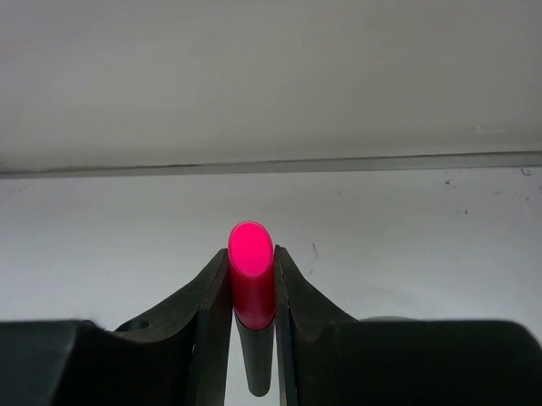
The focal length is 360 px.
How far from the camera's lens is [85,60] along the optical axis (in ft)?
1.514

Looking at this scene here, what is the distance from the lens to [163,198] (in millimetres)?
572

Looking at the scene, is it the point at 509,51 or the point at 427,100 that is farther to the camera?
the point at 427,100

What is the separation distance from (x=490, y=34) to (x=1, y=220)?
82.3 cm

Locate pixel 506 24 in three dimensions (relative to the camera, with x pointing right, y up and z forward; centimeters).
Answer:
(20.6, 15.7, 31.7)

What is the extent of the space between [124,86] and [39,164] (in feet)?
1.266

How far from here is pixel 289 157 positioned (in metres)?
0.541

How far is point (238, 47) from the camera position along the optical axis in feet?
1.299

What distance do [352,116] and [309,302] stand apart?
39.3 centimetres

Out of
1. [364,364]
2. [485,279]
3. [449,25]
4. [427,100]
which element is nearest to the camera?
[364,364]

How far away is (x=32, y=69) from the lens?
1.631ft

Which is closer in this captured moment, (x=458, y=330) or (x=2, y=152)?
(x=458, y=330)

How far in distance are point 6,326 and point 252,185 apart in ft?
1.628

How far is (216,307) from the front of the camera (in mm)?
86

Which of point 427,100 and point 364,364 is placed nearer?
point 364,364

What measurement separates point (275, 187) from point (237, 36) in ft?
0.673

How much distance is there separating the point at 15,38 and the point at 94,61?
10.1cm

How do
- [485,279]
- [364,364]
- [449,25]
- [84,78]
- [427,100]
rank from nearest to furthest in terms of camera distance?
[364,364] → [449,25] → [485,279] → [427,100] → [84,78]

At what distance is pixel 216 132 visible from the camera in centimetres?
52.8

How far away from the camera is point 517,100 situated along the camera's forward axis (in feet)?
1.241

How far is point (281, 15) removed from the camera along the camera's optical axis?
1.164 feet

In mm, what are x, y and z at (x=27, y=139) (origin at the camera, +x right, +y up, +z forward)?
(-454, 118, 663)

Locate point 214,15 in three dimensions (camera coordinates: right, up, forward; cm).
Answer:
(-5.8, 19.2, 36.9)
